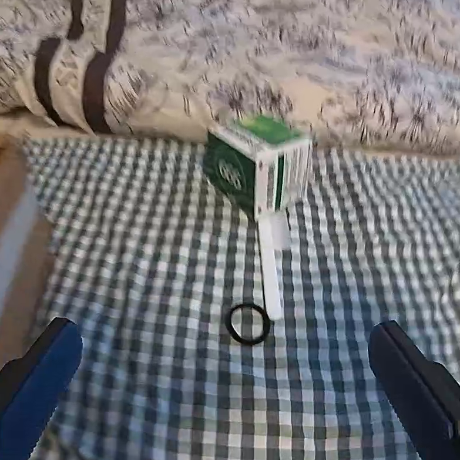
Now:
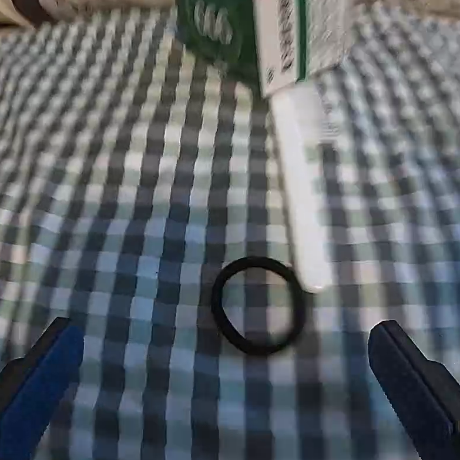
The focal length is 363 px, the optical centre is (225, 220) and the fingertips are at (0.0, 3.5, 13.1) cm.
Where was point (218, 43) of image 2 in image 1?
[232, 186]
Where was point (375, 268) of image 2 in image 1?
[304, 311]
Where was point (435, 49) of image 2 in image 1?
[366, 184]
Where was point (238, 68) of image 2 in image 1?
[241, 201]
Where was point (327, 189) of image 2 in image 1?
[284, 273]
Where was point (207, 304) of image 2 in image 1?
[223, 323]
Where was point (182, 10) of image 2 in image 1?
[210, 160]
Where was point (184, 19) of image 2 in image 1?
[211, 165]
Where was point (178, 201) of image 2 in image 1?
[209, 274]
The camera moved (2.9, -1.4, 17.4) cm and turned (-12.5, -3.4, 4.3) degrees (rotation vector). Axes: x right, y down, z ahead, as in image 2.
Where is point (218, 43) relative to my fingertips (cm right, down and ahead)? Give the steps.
Match in image 1: (232, 186)
Lens distortion: too large to triangulate
Depth ≈ 20.9 cm
Right of the camera ≈ -0.4 cm
Down from the camera ≈ -11.1 cm
From the fingertips = (right, down, depth) - fingertips = (-0.4, -11.1, 20.9) - (0.0, 3.5, 13.1) = (-0.4, -14.6, 7.8) cm
Between the fingers? no
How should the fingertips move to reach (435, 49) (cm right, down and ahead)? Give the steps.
Match in image 1: (366, 184)
Lens distortion: too large to triangulate
Depth ≈ 23.4 cm
Right of the camera ≈ 17.0 cm
Down from the camera ≈ -13.8 cm
From the fingertips = (right, down, depth) - fingertips = (17.0, -13.8, 23.4) - (0.0, 3.5, 13.1) = (17.0, -17.3, 10.3) cm
Between the fingers? no
